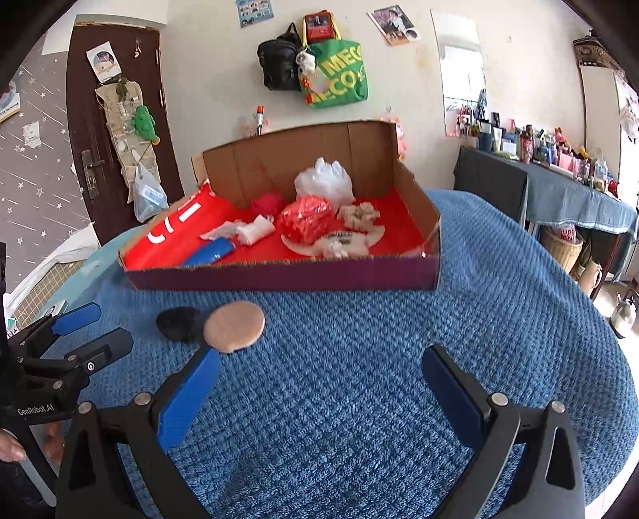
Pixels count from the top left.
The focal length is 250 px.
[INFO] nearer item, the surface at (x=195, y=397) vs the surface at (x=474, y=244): surface at (x=195, y=397)
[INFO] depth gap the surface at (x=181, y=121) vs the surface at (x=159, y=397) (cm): 112.5
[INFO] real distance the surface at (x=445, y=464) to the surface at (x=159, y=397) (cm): 13.6
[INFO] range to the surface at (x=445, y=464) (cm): 8.7
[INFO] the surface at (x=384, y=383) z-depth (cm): 13.8
